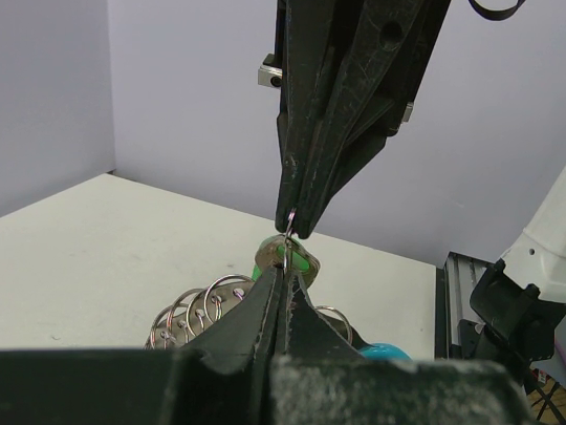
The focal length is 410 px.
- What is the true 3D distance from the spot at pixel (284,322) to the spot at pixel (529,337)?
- 42.5 cm
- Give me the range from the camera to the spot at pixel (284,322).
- 9.3 cm
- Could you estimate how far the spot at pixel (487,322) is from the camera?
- 44.3 cm
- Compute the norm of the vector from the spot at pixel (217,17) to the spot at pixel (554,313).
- 69.1 cm
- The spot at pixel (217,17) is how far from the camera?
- 74.9 cm
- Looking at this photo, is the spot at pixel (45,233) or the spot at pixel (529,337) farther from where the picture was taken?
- the spot at pixel (45,233)
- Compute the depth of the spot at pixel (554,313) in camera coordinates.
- 41.3 cm
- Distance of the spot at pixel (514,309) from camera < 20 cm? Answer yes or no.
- no
